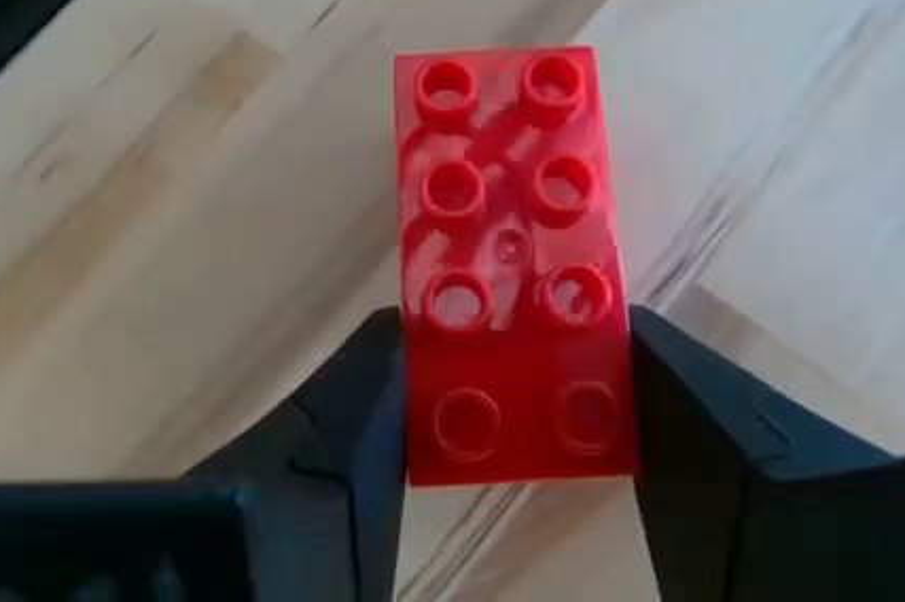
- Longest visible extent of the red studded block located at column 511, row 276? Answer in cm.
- I'd say 6.2 centimetres.
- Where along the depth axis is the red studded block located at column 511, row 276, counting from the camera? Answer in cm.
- I'd say 9.7 centimetres.
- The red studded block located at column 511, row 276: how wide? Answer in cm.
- The red studded block located at column 511, row 276: about 3.0 centimetres.
